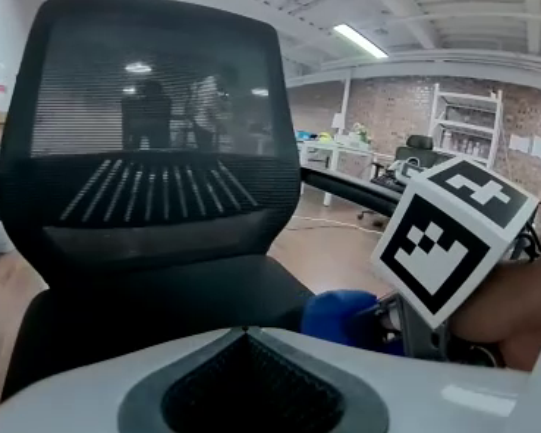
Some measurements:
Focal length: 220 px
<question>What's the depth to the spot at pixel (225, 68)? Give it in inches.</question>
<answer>14 inches</answer>
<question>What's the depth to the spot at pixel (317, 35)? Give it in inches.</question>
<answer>142 inches</answer>
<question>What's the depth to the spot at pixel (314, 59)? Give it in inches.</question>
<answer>175 inches</answer>
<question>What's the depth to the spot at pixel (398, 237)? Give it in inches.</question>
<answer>5 inches</answer>
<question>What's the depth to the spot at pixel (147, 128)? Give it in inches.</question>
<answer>12 inches</answer>
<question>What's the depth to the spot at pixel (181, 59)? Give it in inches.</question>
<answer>13 inches</answer>
